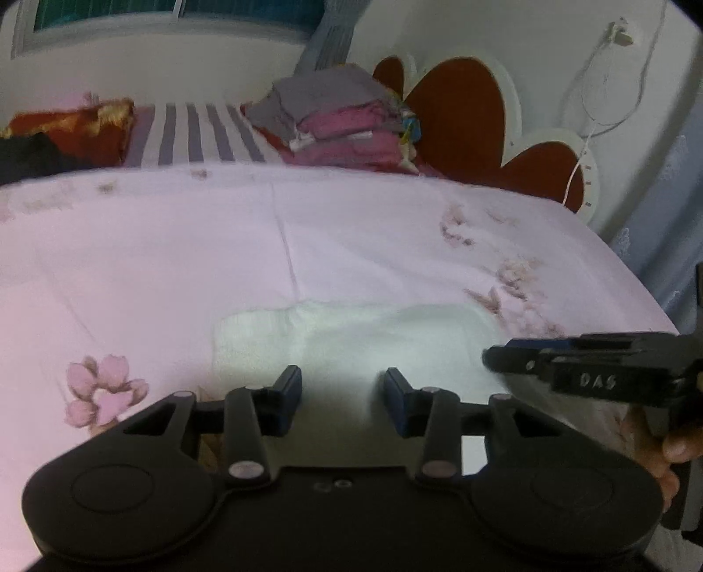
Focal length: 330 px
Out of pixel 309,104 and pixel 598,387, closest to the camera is pixel 598,387.
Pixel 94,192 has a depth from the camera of 23.8 cm.
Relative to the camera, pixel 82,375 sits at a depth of 13.7 cm.
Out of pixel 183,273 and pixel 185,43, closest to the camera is pixel 183,273.
